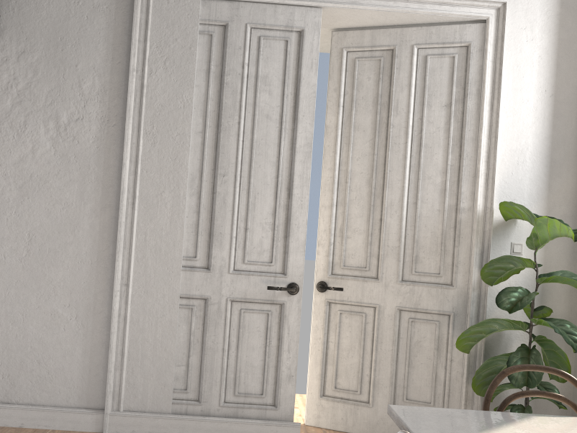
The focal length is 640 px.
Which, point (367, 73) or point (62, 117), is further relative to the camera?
point (367, 73)

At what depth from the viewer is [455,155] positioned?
4280 mm

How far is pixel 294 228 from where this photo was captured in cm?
412

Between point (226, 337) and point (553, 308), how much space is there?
6.97ft

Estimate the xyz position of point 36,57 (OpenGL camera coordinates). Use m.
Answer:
(-1.61, 1.02, -4.03)

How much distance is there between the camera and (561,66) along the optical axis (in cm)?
426

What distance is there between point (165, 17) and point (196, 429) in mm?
2633

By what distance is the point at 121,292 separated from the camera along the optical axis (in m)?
4.01

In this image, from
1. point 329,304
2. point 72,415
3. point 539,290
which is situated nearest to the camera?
point 72,415

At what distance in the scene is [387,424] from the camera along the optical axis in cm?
430

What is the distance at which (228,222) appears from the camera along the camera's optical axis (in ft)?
13.4

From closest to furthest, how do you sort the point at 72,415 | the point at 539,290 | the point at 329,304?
1. the point at 72,415
2. the point at 539,290
3. the point at 329,304

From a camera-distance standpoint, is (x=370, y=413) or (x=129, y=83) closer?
(x=129, y=83)

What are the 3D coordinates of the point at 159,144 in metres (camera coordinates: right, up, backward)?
(-0.83, 0.46, -4.06)

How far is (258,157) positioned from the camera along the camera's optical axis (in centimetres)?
415

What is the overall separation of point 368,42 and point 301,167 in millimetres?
1075

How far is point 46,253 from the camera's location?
3.99 meters

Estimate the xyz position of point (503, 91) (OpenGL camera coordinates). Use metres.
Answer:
(1.39, 0.81, -4.23)

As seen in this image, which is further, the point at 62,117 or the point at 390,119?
the point at 390,119

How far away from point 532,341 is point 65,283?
9.44 feet

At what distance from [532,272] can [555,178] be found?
0.63 metres

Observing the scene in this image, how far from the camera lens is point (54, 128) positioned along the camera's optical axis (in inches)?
158

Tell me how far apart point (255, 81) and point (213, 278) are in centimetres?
130
